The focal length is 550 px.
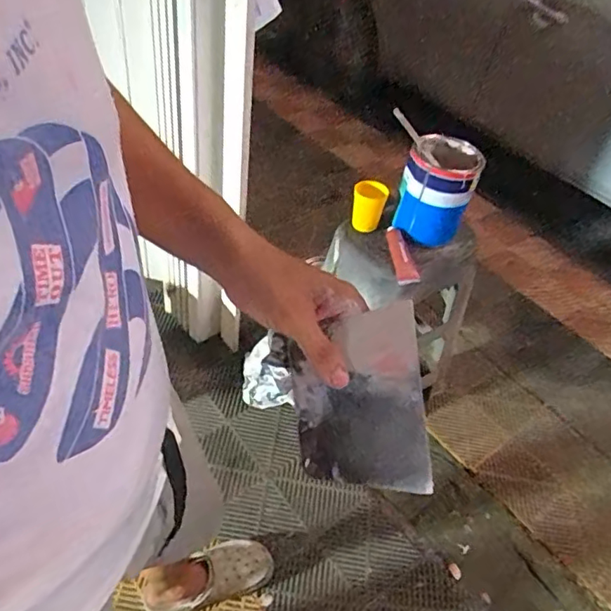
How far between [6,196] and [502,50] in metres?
2.580

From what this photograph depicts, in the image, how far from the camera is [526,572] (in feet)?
4.711

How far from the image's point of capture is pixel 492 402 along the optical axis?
6.188 ft

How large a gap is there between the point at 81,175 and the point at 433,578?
138.2 cm

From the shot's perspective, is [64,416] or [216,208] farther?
[216,208]

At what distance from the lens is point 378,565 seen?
1.395 meters

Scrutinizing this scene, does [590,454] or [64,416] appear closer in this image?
[64,416]

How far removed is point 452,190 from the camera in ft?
4.004

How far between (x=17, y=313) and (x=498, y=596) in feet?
4.793

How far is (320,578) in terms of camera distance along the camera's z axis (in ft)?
4.434

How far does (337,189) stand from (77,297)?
8.024 feet

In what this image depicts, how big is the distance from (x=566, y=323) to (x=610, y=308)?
172mm

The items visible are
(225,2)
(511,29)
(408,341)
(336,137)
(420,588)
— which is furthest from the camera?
(336,137)

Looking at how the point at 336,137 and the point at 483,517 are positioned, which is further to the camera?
the point at 336,137

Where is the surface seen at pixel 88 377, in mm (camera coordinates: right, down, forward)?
(-133, 44, 340)

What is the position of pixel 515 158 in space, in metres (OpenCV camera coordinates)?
(0.948, -0.665, 2.507)

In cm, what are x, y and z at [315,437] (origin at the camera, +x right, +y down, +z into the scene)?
(0.8, 10.6, 44.4)

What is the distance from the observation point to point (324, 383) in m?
0.435

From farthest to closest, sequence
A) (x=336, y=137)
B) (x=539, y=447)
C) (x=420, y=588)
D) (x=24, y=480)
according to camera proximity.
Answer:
(x=336, y=137)
(x=539, y=447)
(x=420, y=588)
(x=24, y=480)

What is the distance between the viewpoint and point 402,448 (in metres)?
0.427

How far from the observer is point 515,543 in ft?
4.944

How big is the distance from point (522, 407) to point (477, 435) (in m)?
0.193

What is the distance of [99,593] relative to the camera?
0.484 metres
